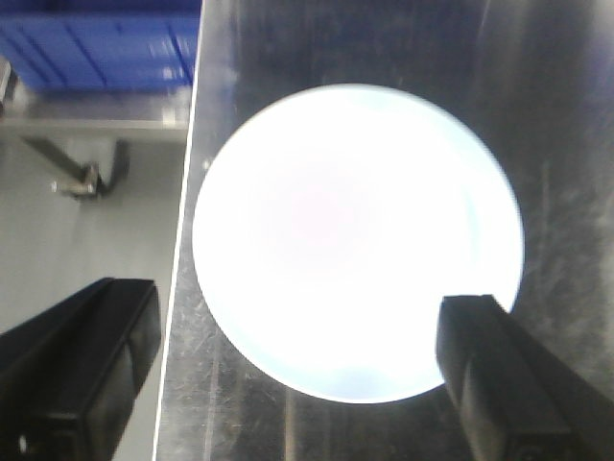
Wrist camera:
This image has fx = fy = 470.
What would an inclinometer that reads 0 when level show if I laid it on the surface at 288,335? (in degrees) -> 20°
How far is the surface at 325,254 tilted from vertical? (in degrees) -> 88°
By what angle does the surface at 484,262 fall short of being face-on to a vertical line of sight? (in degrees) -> 40°
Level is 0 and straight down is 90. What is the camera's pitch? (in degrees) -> 74°
